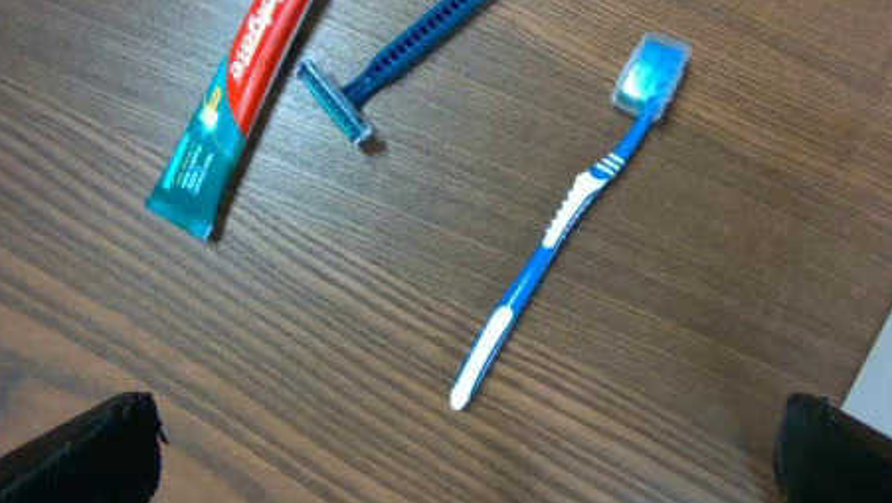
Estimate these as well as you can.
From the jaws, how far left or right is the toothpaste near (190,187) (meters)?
left 0.122 m
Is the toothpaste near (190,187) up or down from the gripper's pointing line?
down
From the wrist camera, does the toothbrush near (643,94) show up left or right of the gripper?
right
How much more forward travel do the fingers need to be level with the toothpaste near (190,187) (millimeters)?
182 mm
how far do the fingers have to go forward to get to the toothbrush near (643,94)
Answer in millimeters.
200 mm
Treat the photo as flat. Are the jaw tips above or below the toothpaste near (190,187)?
below
